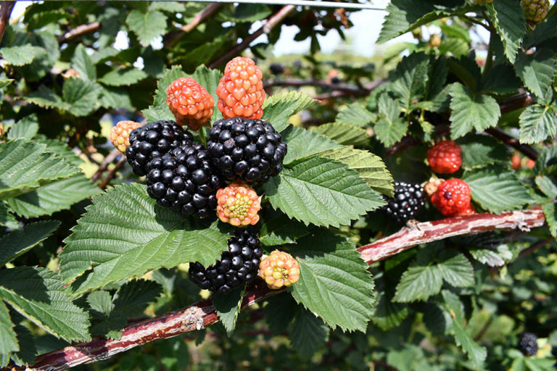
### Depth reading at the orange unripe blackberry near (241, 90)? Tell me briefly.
About 6.7 inches.

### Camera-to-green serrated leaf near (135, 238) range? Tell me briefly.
Approximately 6.9 inches.

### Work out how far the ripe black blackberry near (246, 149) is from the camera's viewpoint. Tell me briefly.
I'd say 6.3 inches.

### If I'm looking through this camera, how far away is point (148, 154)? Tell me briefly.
Around 6.8 inches.

